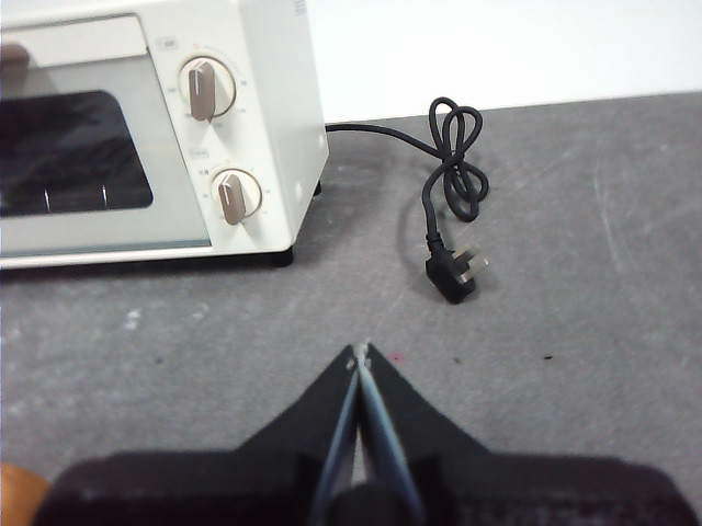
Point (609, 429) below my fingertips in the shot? Yes.
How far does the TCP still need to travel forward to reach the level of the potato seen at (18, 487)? About 3.8 cm.
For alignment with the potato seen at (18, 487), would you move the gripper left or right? I'd say left.
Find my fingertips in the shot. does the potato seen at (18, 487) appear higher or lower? The potato seen at (18, 487) is lower in the shot.
